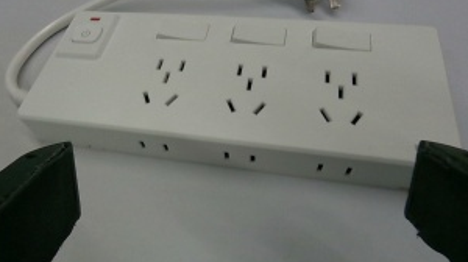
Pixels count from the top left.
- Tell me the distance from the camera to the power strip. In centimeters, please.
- 16.4 centimeters
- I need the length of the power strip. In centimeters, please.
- 21.3 centimeters
